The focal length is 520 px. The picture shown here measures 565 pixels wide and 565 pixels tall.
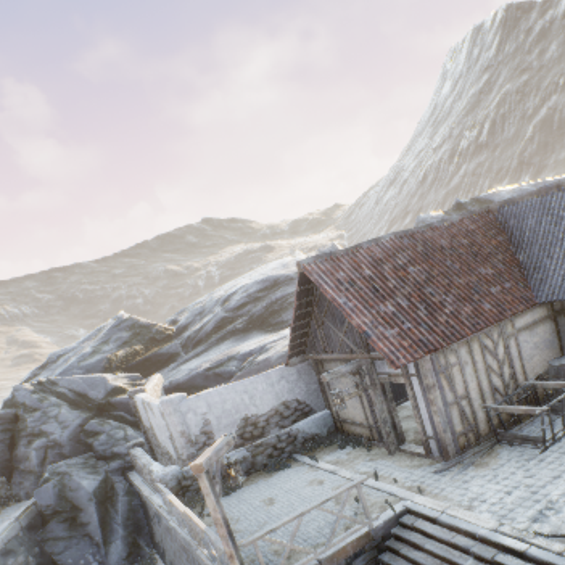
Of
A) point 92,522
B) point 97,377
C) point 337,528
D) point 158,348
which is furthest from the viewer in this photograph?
point 158,348

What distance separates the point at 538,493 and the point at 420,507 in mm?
2505

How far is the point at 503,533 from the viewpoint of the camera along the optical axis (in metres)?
8.49

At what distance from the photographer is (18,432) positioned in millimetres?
24682

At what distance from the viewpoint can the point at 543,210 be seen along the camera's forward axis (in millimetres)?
15545

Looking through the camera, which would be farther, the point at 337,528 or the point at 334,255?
the point at 334,255

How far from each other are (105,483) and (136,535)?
8.27 ft

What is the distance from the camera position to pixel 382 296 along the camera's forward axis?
13.7 metres

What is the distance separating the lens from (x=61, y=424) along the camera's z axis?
76.0 feet

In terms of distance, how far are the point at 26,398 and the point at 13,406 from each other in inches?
51.0

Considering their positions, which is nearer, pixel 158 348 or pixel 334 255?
pixel 334 255

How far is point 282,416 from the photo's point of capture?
682 inches

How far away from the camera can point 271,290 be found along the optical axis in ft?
107

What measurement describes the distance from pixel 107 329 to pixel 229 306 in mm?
7824

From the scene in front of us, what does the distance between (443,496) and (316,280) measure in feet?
21.0

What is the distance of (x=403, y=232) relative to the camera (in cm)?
1606

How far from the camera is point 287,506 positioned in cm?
1299

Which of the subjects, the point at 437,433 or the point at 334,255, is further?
the point at 334,255

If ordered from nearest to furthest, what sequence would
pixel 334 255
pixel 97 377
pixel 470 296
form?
pixel 470 296
pixel 334 255
pixel 97 377

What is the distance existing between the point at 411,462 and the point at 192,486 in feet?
23.2

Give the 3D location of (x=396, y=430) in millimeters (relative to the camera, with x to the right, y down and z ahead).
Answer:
(3317, 4319, 14163)

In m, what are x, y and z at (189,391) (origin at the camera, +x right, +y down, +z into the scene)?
(-4.63, 5.68, 26.14)

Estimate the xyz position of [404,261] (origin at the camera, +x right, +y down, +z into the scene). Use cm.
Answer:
(359, -53, 1494)
